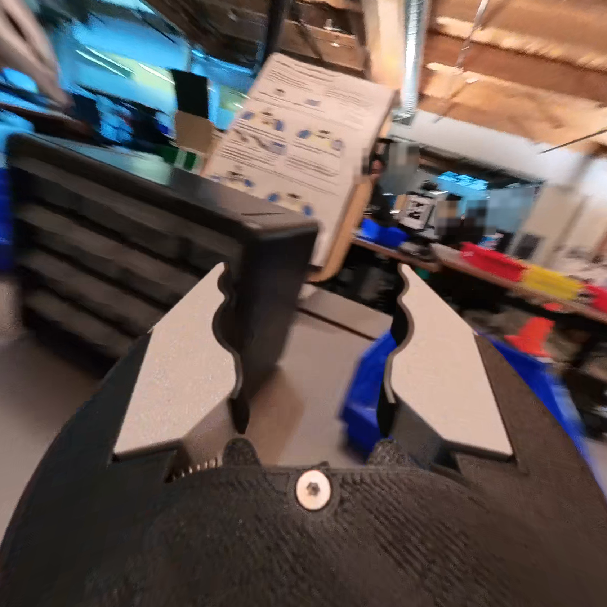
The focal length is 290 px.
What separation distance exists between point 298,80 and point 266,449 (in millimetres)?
705

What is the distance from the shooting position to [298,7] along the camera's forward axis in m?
4.472

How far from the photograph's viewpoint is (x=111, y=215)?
0.257 metres

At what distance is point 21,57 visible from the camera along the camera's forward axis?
0.275 meters

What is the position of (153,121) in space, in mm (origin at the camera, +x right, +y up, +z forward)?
(-2083, 2553, 3996)

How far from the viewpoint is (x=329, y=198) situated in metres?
0.547

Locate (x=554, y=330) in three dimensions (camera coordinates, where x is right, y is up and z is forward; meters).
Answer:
(3.572, -0.374, 4.010)

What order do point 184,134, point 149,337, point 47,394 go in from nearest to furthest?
1. point 149,337
2. point 47,394
3. point 184,134

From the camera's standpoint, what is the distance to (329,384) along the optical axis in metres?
0.416

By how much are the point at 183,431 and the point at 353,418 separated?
281 millimetres

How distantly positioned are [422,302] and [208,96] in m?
2.175

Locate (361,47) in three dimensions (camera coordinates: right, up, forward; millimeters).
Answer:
(885, 3907, 4164)

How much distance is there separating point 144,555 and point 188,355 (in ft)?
0.145

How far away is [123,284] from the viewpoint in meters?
0.278

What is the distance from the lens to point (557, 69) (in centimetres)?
386.1

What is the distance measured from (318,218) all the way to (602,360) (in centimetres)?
463.8

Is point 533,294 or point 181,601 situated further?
point 533,294

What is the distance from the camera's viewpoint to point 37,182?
273 millimetres

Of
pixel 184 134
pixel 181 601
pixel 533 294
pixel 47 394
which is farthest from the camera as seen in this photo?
pixel 184 134

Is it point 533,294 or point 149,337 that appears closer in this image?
point 149,337

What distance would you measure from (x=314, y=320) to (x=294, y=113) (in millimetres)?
435

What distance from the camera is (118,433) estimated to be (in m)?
0.065
